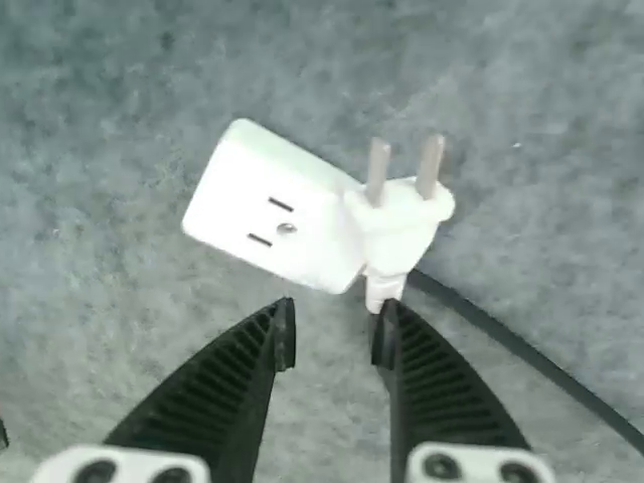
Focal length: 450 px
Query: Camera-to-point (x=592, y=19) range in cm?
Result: 9.8 cm.
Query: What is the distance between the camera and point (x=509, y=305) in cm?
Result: 13.8 cm.
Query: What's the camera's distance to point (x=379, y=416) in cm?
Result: 17.5 cm.
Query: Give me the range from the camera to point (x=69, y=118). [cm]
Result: 13.3 cm.
